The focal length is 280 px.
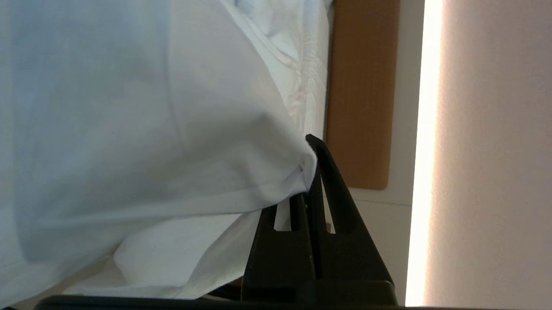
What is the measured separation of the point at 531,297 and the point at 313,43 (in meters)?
1.29

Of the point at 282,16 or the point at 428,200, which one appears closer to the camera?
the point at 282,16

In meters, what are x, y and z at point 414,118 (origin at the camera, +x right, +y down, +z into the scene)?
(0.608, -0.180, 1.252)

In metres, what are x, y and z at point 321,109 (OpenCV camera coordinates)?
(0.200, -0.222, 1.269)

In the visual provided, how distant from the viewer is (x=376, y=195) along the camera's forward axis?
127.1 centimetres

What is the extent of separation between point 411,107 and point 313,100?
0.47 m

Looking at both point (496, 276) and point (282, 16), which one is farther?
point (496, 276)

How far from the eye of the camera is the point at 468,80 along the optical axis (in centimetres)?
121.0

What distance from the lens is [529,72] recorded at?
1134 millimetres

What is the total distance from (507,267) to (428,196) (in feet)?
1.28

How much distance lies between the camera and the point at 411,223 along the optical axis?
4.091ft

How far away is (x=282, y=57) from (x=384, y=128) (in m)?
0.68

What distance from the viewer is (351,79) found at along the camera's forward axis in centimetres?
131.6

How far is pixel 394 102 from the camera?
4.169ft

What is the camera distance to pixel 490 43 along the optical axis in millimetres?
1190

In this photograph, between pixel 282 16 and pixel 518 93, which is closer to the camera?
pixel 282 16

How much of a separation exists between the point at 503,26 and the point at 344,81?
678 millimetres

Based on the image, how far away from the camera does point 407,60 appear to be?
1267 millimetres

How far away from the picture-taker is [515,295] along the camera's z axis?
111.3 cm

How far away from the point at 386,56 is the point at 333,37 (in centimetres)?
26.6

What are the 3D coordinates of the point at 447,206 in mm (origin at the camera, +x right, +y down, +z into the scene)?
(734, 204, 1211)
